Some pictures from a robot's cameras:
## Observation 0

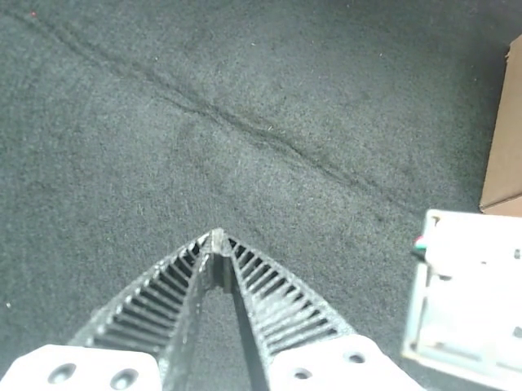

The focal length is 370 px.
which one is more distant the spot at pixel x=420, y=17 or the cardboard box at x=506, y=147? Looking at the spot at pixel x=420, y=17 and the cardboard box at x=506, y=147, the one further back is the spot at pixel x=420, y=17.
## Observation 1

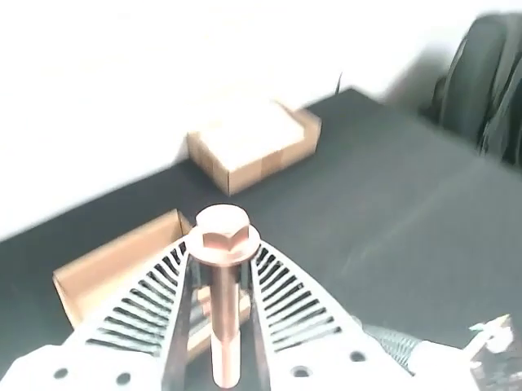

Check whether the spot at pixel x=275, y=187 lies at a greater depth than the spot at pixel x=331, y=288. yep
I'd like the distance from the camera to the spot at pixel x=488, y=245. The spot at pixel x=488, y=245 sits 604mm from the camera.
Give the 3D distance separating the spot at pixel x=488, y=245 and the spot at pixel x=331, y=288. A string stretched from the spot at pixel x=488, y=245 to the spot at pixel x=331, y=288 would measure 296mm.
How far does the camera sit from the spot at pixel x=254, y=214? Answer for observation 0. The spot at pixel x=254, y=214 appears at a camera distance of 162mm.
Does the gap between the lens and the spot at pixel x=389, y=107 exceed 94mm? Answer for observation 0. yep
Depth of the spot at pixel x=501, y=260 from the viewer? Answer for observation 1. The photo places the spot at pixel x=501, y=260 at a depth of 583mm.
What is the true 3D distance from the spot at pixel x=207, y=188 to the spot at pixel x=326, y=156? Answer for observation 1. The distance of the spot at pixel x=207, y=188 from the spot at pixel x=326, y=156 is about 241mm.
